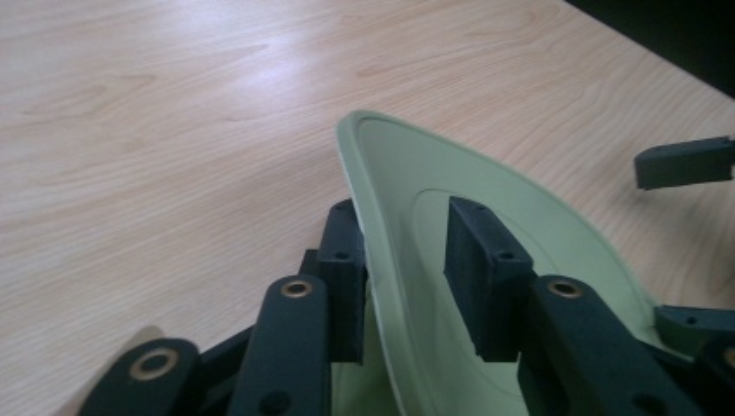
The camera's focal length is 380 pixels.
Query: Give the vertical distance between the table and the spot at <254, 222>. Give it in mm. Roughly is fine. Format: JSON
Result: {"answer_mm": 0}
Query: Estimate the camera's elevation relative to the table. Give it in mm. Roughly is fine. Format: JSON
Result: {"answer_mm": 146}
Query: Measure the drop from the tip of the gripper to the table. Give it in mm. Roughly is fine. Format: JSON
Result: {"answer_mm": 53}
